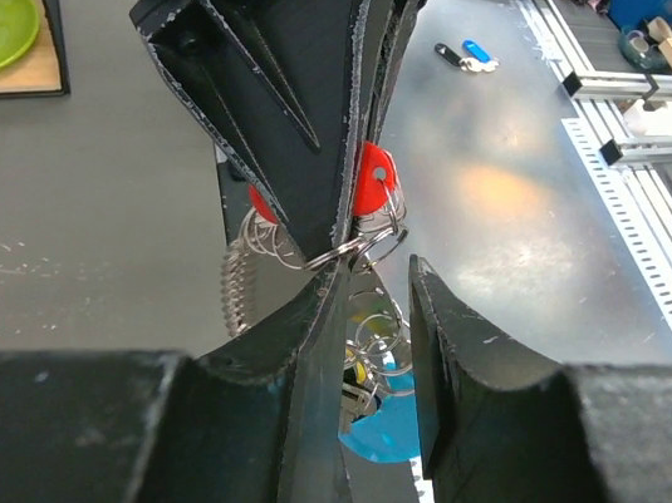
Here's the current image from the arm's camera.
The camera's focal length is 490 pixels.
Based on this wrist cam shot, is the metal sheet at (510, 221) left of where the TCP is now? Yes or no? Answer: no
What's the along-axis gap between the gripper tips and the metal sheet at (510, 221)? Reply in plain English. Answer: 268mm more.
